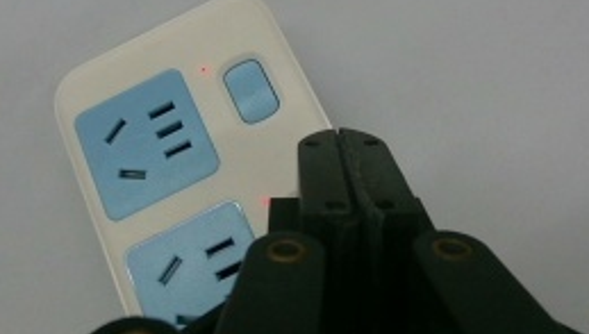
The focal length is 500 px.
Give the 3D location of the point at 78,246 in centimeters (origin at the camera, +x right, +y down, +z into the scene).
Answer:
(-7.2, 2.6, 16.6)

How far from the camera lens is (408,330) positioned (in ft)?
0.25

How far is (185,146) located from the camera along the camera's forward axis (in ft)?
0.45

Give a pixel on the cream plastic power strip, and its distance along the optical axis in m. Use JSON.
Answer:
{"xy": [158, 137], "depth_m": 0.138}

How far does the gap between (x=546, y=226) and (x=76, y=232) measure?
0.15m

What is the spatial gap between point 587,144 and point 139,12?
16.1 centimetres

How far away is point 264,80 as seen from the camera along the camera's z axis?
0.455 ft

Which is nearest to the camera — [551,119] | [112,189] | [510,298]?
[510,298]

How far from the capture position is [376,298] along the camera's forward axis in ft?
0.26

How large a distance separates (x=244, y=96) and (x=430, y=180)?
0.07 metres

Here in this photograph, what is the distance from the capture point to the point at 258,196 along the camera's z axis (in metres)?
0.13

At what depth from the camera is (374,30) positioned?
0.17 meters

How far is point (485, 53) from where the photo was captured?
0.540 ft

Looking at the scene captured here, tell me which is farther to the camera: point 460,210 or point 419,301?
point 460,210

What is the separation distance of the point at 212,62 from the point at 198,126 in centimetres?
1.9

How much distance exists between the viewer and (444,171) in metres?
0.16

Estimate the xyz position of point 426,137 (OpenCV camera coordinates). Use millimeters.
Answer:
(43, -10, 161)

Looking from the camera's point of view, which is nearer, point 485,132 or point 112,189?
point 112,189
